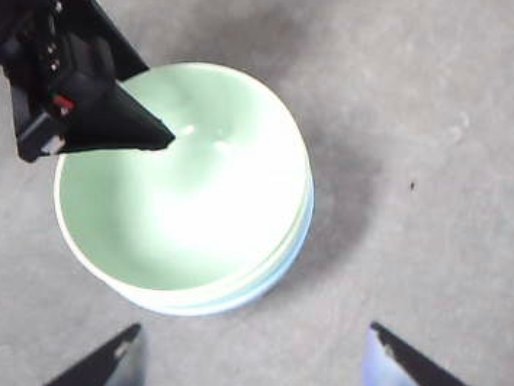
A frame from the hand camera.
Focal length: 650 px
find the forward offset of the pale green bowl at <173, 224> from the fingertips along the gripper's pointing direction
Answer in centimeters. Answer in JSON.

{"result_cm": 25.7}

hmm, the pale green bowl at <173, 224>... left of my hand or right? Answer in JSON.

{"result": "left"}

